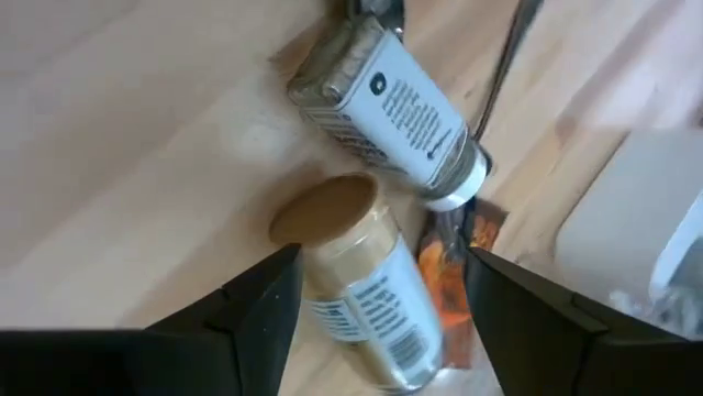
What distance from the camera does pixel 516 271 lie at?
85mm

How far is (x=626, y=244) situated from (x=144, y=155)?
353 mm

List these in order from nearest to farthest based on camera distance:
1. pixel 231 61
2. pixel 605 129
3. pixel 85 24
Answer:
pixel 85 24, pixel 231 61, pixel 605 129

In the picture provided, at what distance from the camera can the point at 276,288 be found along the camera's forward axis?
7.9 centimetres

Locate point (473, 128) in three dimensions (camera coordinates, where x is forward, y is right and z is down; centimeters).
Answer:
(25.3, 8.6, -5.2)

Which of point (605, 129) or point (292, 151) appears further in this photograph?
point (605, 129)

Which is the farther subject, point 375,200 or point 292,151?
point 292,151

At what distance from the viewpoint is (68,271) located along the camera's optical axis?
5.57 inches

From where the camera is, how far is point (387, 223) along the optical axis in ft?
0.530

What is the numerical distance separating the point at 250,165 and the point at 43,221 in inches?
3.24

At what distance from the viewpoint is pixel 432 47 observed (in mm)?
217

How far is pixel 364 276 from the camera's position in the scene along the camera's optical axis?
0.158 metres

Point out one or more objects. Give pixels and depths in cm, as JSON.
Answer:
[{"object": "brown cap", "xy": [325, 211], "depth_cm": 16.7}, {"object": "orange packet", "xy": [445, 279], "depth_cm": 25.0}]

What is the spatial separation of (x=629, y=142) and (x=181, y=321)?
0.454m

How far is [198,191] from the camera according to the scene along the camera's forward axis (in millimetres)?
162

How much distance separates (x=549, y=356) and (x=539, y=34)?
27.8 centimetres

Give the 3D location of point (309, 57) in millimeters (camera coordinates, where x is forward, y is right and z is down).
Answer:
(174, -21, -70)

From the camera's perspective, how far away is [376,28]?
0.149 metres
